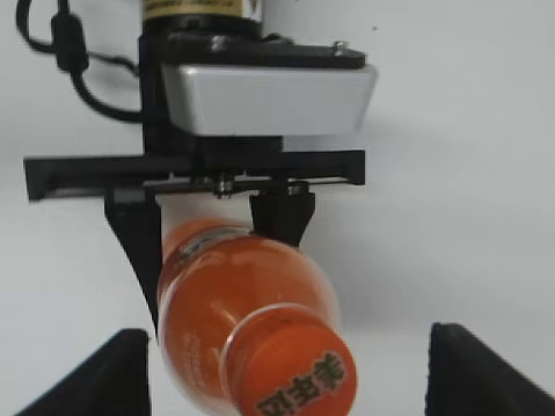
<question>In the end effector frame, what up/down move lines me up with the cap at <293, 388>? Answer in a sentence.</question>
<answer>Moving 0.007 metres down aligns it.</answer>
